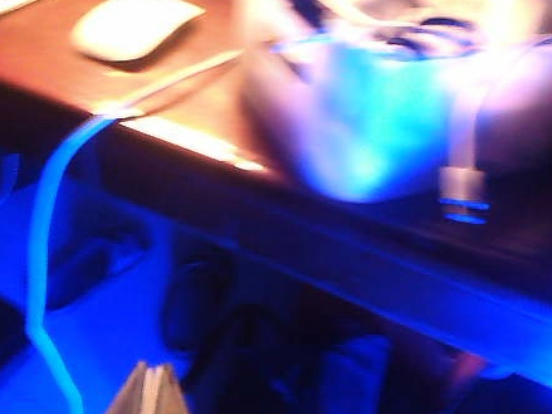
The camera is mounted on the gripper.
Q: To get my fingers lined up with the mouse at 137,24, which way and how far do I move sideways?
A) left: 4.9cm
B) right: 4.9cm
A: A) left: 4.9cm
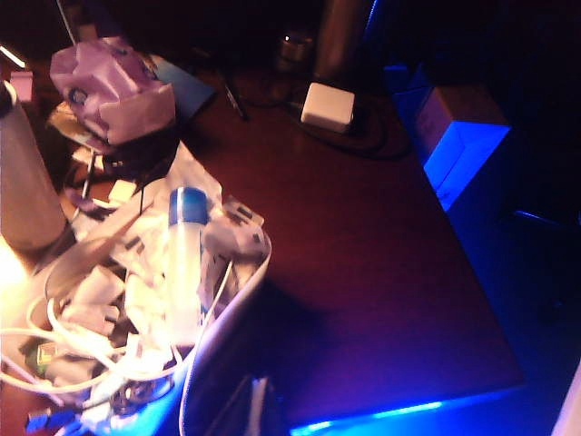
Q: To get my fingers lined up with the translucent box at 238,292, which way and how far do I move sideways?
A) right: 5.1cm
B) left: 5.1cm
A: B) left: 5.1cm
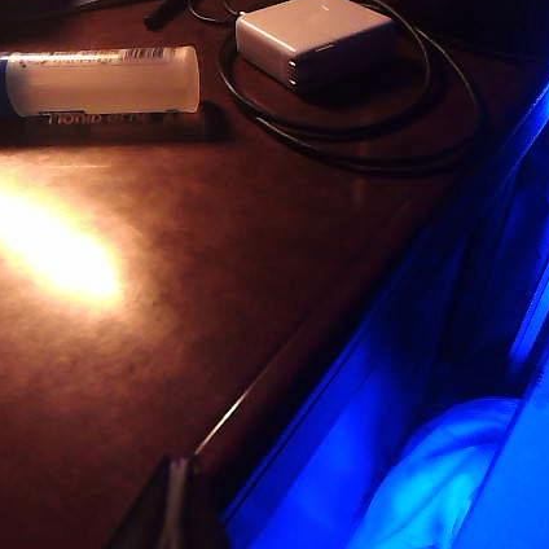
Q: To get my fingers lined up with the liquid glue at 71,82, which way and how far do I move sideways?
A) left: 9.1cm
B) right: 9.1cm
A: A) left: 9.1cm
